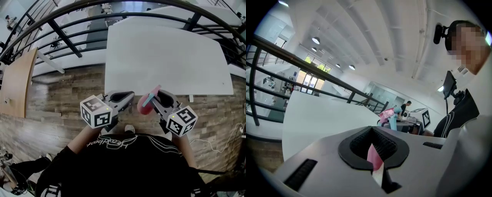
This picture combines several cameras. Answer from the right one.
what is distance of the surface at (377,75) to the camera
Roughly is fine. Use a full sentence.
Looking through the camera, the surface at (377,75) is about 15 ft away.

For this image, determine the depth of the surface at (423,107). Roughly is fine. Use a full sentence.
The surface at (423,107) sits 10 ft from the camera.

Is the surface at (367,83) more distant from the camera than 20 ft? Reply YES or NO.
NO

